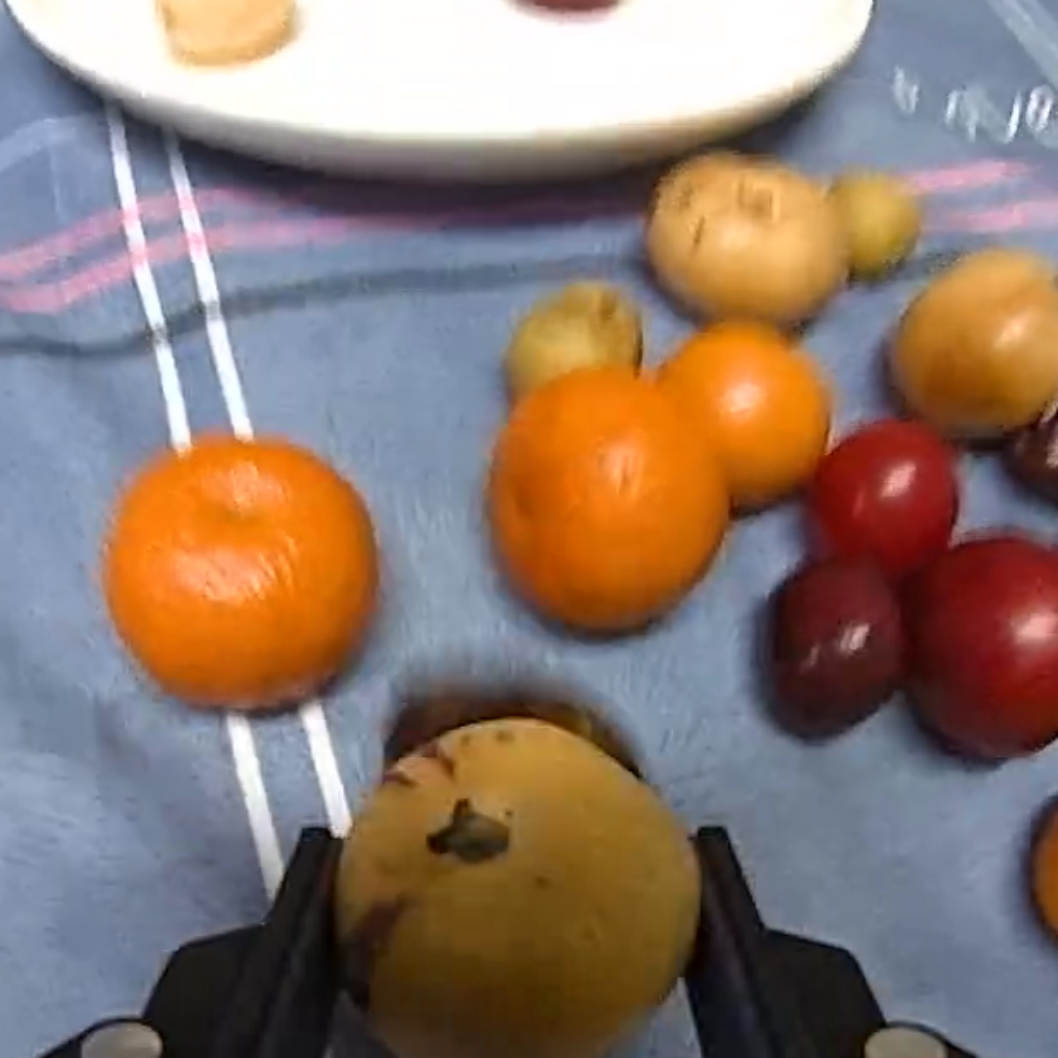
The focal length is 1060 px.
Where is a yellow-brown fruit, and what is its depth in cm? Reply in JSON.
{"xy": [519, 921], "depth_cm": 9.8}
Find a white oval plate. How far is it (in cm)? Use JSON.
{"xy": [442, 139], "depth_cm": 20.3}
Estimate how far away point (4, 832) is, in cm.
16.2
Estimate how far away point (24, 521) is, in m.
0.191
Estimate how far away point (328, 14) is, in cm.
26.4
